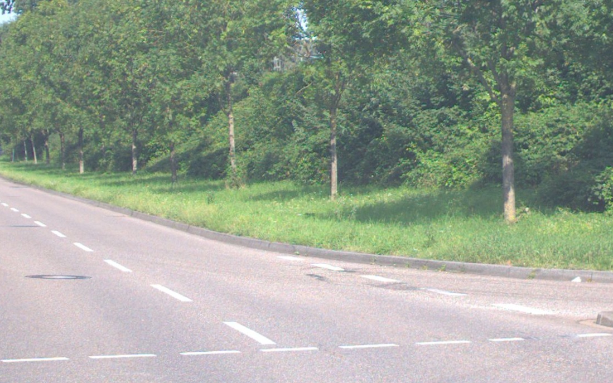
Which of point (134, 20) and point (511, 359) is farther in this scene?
point (134, 20)

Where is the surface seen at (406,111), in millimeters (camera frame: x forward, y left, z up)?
(54595, -2856, 2282)

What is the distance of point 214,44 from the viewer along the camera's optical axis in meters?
61.9

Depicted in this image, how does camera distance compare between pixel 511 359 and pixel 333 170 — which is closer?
pixel 511 359

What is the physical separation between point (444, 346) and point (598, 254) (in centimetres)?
1115

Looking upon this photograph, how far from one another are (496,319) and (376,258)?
467 inches

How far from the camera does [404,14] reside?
1262 inches

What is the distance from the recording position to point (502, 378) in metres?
13.7

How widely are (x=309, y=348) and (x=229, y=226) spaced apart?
79.8 feet

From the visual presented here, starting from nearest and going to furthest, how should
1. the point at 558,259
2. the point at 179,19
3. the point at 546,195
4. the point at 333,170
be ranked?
1. the point at 558,259
2. the point at 546,195
3. the point at 333,170
4. the point at 179,19

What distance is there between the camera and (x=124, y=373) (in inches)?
540

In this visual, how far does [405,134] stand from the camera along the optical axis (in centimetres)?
5090

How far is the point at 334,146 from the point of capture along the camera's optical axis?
59026 mm

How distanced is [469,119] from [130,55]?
28.1 meters

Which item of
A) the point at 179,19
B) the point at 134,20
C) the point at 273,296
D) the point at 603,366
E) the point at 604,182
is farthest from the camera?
the point at 134,20

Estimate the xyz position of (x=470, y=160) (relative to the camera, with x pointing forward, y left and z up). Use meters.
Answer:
(45.32, -3.89, 0.72)

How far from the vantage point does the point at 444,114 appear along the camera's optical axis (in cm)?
5013

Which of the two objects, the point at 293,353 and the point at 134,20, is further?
the point at 134,20

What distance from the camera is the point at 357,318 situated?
18.6 m

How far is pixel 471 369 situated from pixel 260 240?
21.8 meters

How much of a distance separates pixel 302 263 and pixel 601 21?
21.1 feet

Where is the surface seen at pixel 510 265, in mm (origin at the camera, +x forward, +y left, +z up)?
(27224, -2909, -1042)

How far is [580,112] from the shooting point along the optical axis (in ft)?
142
